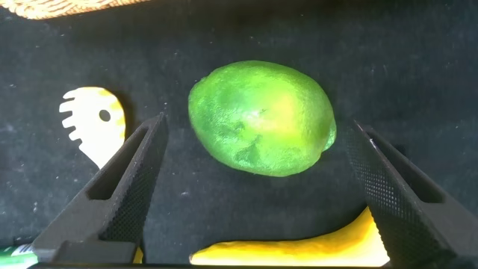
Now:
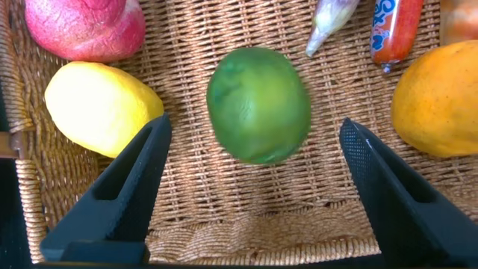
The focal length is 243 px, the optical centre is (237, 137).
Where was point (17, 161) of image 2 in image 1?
out of view
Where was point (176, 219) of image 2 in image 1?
out of view
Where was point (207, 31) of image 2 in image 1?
out of view
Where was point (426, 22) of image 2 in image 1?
out of view
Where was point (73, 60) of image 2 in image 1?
out of view
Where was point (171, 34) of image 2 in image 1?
out of view
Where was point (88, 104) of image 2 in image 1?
out of view
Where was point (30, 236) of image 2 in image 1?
out of view
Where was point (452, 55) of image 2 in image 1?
out of view
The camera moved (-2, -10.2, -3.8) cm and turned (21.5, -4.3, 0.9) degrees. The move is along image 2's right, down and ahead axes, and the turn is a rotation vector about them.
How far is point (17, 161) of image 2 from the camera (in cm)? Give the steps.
Same point in image 1: out of view, so can't triangulate
Estimated depth ≈ 14.8 cm
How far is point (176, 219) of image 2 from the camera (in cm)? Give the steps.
Same point in image 1: out of view, so can't triangulate
Estimated depth ≈ 20.8 cm
